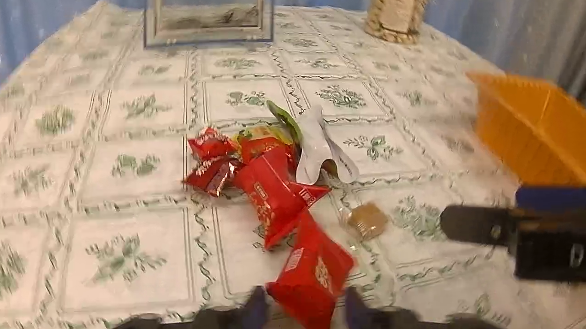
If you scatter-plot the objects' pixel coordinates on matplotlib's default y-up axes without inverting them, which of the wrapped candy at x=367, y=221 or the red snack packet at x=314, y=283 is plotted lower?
The wrapped candy.
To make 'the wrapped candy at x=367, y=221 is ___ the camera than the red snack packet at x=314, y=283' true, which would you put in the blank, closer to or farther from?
Farther from.
